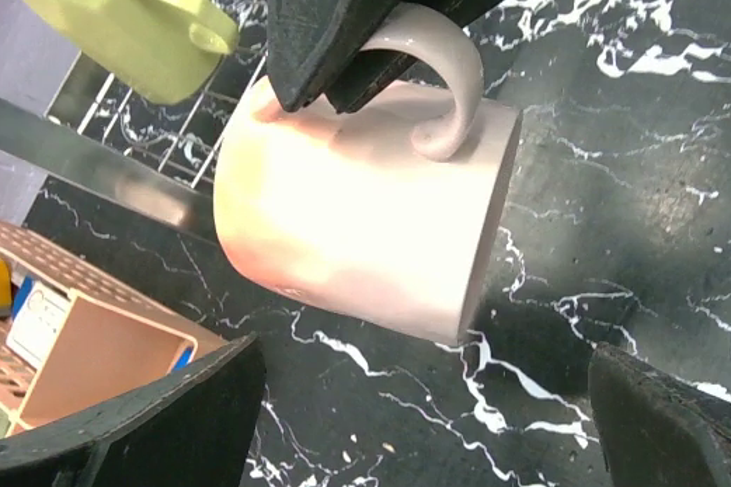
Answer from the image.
Operator: Quick one: lateral offset from the jaws to the pink mug at (361, 214)?
Robot: left by 1.8 centimetres
Operator: State whether the yellow mug at (155, 31) appears left or right of the gripper.
Robot: left
Operator: How far forward along the tool axis does the yellow mug at (155, 31) sit relative to the gripper's fingertips?
Robot: 27.0 centimetres
